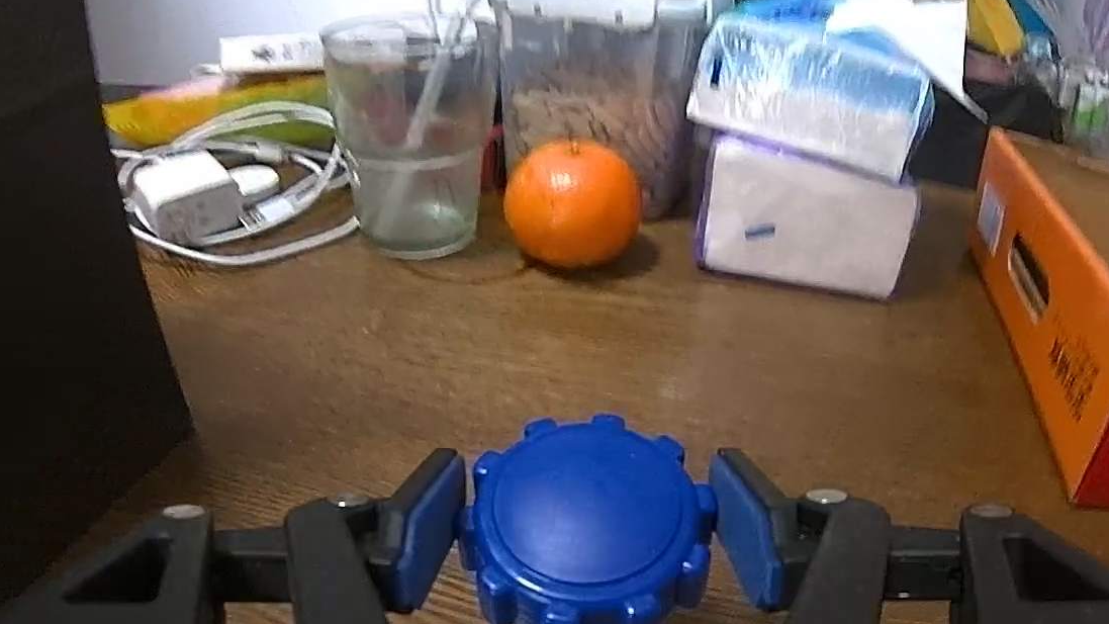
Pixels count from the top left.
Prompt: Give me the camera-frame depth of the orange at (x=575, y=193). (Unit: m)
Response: Approximately 0.340 metres.

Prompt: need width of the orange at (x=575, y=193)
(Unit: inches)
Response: Something like 2.5 inches.

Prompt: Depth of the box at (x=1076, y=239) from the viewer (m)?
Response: The depth is 0.255 metres.

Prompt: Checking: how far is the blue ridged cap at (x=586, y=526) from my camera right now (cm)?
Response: 13.0 centimetres.

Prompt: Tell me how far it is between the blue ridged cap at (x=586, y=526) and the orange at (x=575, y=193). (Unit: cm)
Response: ~22.6 centimetres

